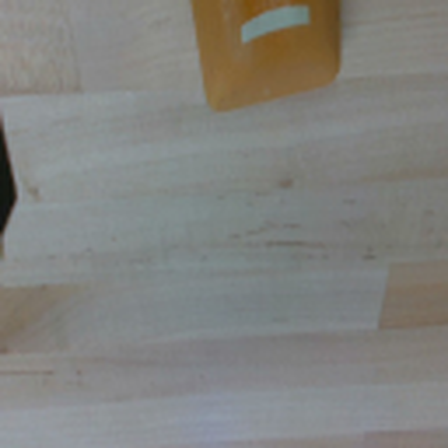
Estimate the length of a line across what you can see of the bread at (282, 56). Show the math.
Actual size ≈ 4.4 cm
Edges: (201, 56), (337, 56)
Size in pixels = 337 − 201 = 136 px
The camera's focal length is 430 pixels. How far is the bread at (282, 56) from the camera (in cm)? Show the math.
Distance = focal length × actual size / size in pixels = 430 × 4.4 / 136 = 13.9 cm
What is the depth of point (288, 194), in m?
0.188
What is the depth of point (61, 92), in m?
0.164
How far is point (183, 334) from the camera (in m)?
0.226
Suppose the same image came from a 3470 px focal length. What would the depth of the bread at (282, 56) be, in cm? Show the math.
Distance = focal length × actual size / size in pixels = 3470 × 4.4 / 136 = 112.3 cm
